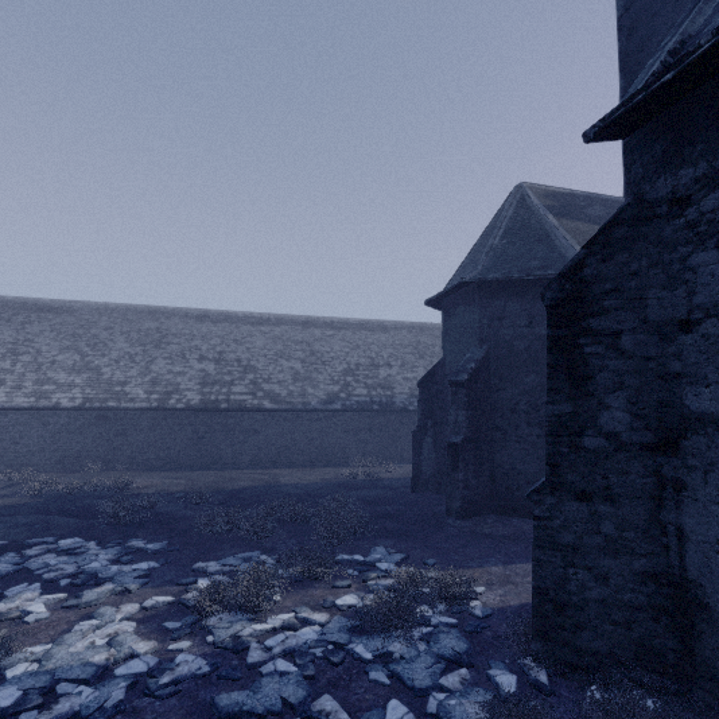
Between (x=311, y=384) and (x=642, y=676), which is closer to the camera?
(x=642, y=676)

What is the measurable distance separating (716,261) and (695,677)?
467 centimetres

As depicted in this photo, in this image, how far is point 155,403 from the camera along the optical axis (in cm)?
2150

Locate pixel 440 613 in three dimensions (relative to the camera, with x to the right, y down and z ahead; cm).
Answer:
(122, 373, 647)

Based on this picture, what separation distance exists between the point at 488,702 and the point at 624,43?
12.4 metres

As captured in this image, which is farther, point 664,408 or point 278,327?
point 278,327

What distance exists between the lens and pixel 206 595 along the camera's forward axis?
7.13m

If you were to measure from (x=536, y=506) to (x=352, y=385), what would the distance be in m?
19.3

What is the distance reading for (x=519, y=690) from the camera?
5292mm

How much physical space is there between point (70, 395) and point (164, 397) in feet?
13.5

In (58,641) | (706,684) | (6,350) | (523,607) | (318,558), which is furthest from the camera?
(6,350)

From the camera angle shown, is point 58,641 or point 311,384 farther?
point 311,384

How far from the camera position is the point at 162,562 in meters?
9.28

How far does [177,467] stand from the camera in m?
21.4

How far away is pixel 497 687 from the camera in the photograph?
17.4 feet

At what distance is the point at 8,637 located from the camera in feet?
19.5

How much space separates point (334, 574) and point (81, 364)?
20068 millimetres

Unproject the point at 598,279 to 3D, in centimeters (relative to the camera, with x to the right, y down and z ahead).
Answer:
(322, -109, 563)

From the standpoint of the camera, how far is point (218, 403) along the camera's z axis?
22.2 metres

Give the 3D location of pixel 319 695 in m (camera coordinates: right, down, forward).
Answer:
(-0.45, 3.92, 5.24)

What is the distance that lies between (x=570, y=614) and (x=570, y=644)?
350mm

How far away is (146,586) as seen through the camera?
822 cm

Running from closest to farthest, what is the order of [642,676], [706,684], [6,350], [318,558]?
[706,684], [642,676], [318,558], [6,350]
